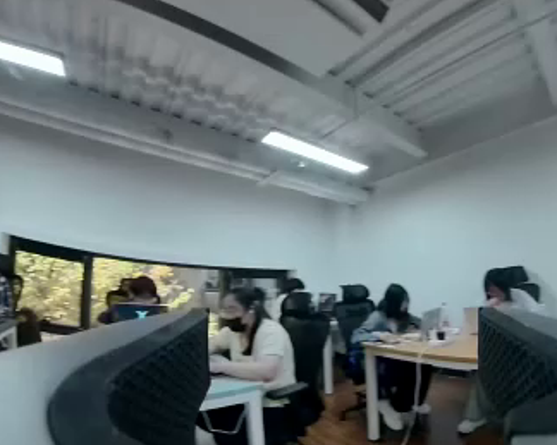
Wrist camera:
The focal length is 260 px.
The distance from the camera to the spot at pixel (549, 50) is 1222 millimetres.
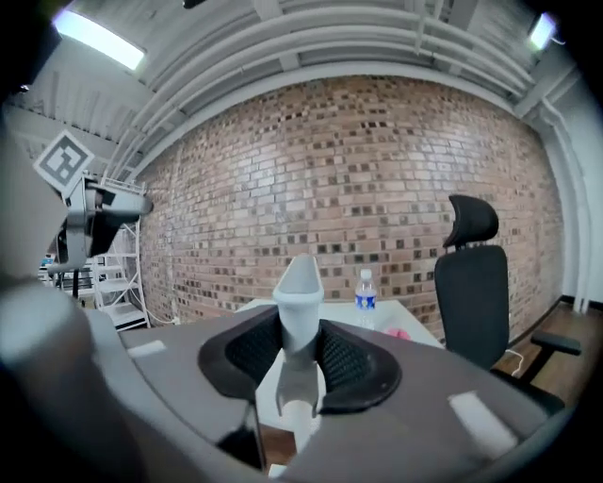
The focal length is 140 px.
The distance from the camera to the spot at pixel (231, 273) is 830 millimetres.
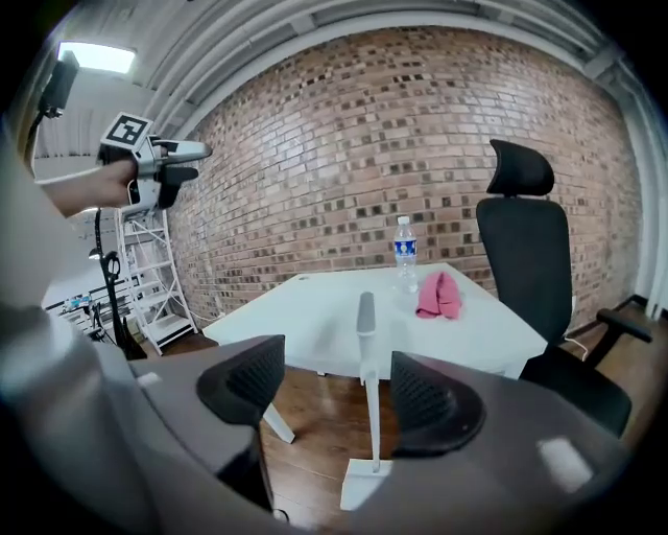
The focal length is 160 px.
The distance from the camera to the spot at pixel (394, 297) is 437 millimetres.
